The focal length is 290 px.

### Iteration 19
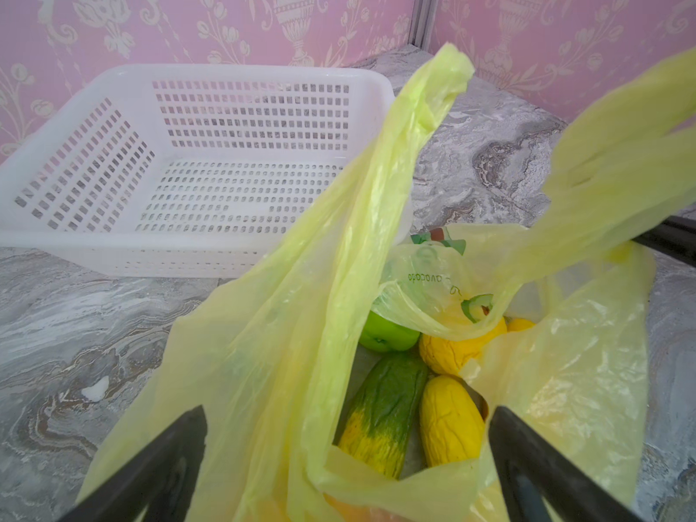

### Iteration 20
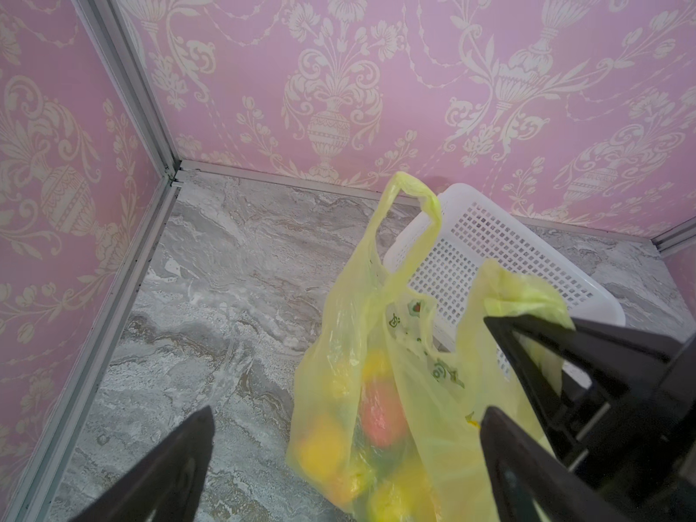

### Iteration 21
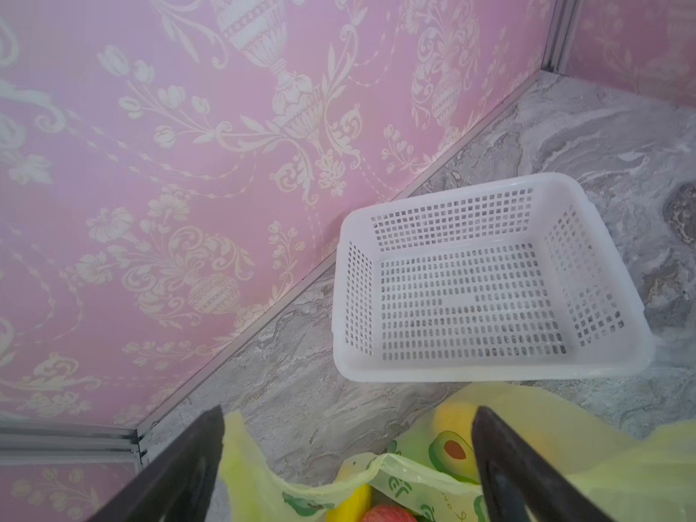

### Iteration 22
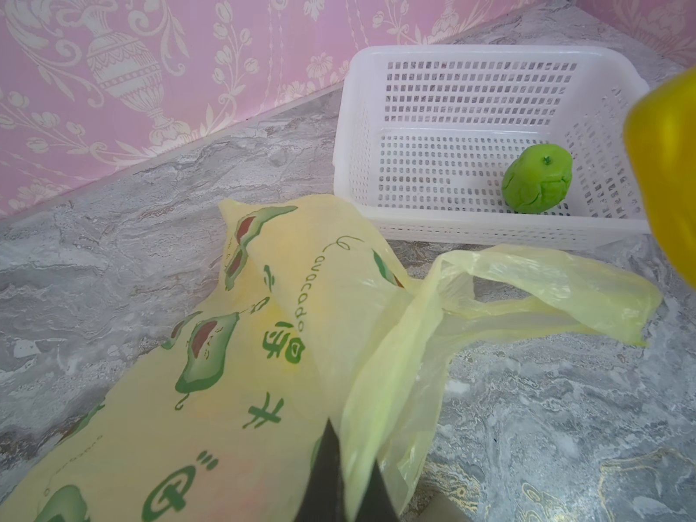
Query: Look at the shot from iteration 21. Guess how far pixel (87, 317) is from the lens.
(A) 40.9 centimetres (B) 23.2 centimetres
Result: (A) 40.9 centimetres
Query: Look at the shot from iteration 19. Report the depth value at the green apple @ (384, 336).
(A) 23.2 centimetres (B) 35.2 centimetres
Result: (A) 23.2 centimetres
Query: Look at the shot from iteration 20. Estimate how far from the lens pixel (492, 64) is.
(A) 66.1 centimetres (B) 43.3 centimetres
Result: (B) 43.3 centimetres
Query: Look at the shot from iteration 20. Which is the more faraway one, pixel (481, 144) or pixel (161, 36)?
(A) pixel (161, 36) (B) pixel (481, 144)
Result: (B) pixel (481, 144)
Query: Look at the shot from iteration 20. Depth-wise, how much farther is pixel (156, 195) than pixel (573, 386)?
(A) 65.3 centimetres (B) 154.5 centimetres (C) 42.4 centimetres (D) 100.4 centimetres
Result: (C) 42.4 centimetres
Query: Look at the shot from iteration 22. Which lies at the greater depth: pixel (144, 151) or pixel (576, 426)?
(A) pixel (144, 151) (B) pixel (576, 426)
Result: (A) pixel (144, 151)
